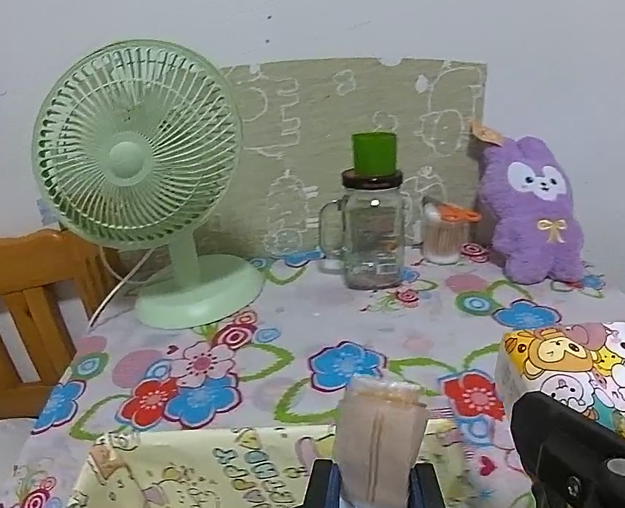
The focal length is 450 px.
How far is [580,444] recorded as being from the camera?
82 mm

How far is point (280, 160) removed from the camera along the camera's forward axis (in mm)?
641

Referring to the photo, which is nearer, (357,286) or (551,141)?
(357,286)

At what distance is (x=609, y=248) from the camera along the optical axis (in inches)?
27.49

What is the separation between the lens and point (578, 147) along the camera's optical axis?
0.631 metres

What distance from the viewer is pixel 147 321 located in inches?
20.86

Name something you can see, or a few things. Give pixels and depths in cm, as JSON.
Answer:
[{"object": "small cotton-swab jar", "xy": [444, 233], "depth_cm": 59.6}, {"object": "green desk fan", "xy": [144, 175], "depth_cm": 40.2}, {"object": "purple plush bunny", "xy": [535, 212], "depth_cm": 54.2}, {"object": "yellow cartoon-print fabric bin", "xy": [159, 490], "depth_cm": 22.7}]

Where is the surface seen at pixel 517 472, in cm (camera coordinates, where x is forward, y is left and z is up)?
(27.6, -15.0, -15.6)

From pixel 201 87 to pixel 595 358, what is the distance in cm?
38.7

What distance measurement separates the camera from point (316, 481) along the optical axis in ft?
0.330

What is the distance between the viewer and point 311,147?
0.635 m

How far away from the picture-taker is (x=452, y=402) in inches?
13.99

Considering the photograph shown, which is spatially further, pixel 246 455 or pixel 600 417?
pixel 246 455

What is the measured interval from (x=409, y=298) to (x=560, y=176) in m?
0.296

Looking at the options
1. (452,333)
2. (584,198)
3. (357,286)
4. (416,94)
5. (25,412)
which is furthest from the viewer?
(25,412)

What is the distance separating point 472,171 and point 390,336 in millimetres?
332

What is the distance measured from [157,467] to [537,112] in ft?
2.209

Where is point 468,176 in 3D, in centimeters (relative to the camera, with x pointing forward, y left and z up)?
(65.5, -23.2, 12.5)
